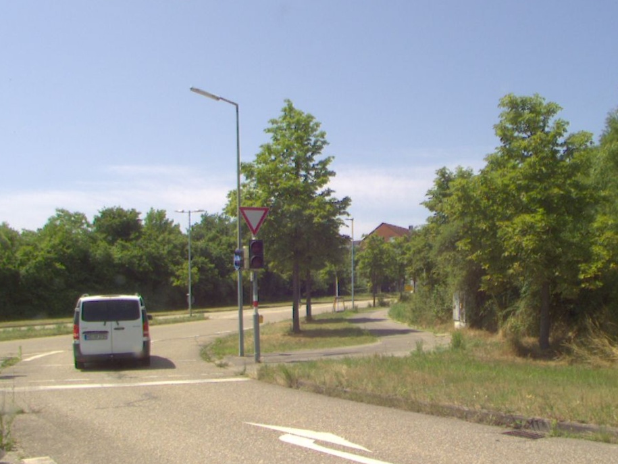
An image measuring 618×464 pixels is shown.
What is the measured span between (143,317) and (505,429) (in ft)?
35.7

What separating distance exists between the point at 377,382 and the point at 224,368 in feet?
21.2

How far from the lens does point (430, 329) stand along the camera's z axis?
27.5 meters

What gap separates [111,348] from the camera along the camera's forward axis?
16.3 meters

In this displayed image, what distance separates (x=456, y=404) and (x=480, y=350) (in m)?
8.59

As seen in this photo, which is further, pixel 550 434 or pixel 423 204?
pixel 423 204

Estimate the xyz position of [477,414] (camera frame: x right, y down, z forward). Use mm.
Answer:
(2240, 2327, 8538)

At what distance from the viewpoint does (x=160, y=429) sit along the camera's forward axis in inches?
316

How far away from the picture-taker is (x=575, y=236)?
19.1m

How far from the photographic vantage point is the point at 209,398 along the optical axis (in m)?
11.1

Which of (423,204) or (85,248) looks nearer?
(423,204)

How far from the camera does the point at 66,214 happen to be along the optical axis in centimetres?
6877

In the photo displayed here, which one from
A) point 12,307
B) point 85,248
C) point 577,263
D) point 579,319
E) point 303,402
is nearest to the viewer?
point 303,402

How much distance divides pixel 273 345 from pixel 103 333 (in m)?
7.94

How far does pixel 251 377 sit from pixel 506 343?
7.15m

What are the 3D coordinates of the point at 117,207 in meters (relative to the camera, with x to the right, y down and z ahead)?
(-22.26, -2.54, 79.61)

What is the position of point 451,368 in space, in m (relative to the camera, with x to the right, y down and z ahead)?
(2.87, 2.63, 13.02)

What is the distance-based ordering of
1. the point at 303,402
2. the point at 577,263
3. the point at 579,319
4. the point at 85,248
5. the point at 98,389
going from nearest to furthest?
the point at 303,402 → the point at 98,389 → the point at 577,263 → the point at 579,319 → the point at 85,248

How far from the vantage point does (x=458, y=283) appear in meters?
23.3

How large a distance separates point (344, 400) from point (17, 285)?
56473 mm

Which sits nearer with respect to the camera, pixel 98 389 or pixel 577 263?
pixel 98 389

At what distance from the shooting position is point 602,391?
31.7 feet

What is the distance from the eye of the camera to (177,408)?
10.0 metres
